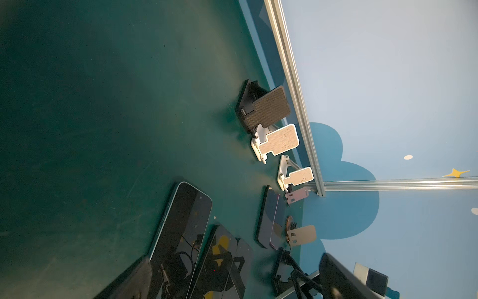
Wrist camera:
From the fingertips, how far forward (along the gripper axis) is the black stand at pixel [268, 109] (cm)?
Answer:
28.4
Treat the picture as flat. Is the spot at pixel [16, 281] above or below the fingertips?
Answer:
below
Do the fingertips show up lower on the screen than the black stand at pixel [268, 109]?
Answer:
yes
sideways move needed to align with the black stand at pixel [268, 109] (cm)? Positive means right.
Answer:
+7.1
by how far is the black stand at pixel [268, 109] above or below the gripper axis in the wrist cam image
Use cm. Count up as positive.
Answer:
+2.6
